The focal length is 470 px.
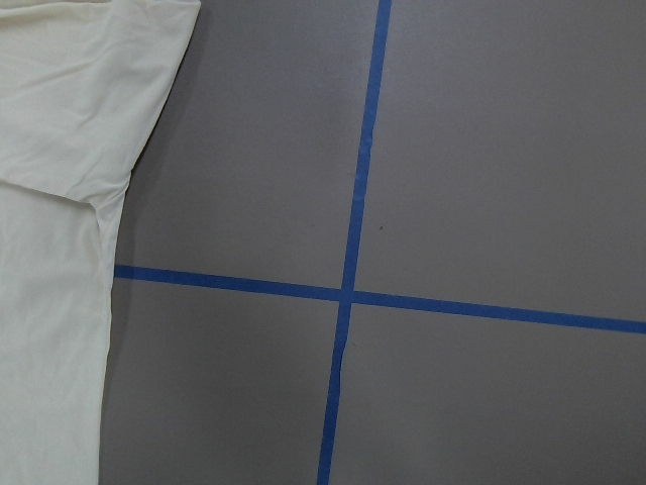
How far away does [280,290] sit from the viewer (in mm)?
364

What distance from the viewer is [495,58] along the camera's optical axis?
1.227ft

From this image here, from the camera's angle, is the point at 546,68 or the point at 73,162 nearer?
the point at 73,162

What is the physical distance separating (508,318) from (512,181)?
111 mm

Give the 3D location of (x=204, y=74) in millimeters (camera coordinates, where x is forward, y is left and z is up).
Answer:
(357, 92, 127)

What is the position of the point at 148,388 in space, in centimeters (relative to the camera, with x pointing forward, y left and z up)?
(35.8, 13.5, -11.3)

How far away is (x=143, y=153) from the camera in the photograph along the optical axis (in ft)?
1.17

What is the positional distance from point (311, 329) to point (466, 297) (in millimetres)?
128

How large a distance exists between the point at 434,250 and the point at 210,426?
8.81 inches

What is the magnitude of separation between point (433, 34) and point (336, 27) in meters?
0.08

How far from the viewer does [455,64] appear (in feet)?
1.22

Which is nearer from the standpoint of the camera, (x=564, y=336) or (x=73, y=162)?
(x=73, y=162)

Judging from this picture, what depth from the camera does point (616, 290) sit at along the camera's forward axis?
15.21 inches

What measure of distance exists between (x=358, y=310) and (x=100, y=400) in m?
0.21

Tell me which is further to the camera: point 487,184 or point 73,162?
point 487,184

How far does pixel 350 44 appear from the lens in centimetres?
36.5

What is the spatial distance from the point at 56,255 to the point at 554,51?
422mm

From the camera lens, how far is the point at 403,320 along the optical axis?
373mm

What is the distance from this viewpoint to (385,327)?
0.37 m

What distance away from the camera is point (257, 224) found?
36.2 centimetres

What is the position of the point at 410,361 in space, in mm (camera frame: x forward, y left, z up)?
(374, -69, -96)
